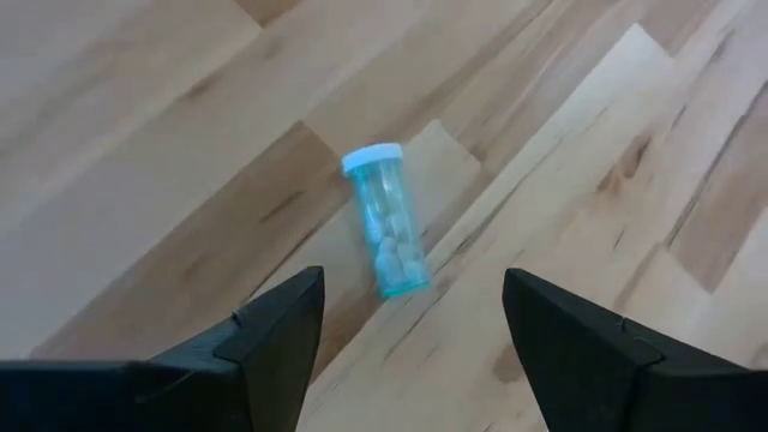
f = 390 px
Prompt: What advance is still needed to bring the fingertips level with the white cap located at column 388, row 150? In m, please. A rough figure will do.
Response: 0.07 metres

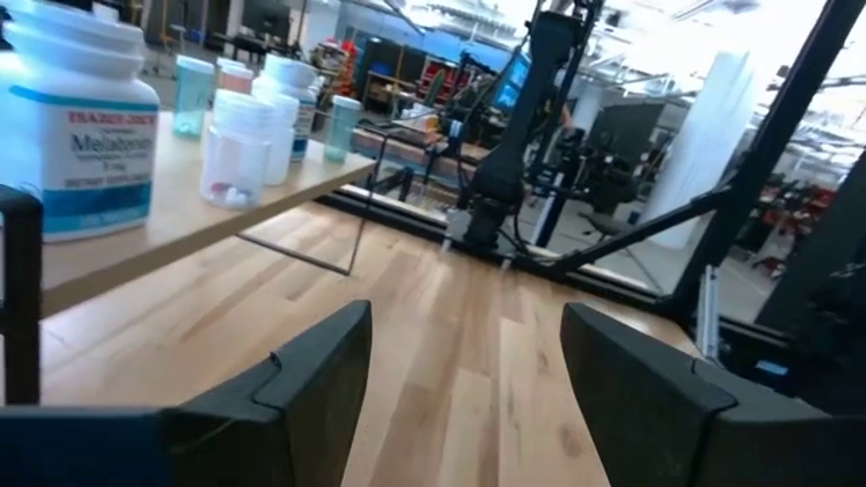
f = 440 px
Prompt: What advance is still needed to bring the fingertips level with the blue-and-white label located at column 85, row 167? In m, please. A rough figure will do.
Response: 0.07 metres

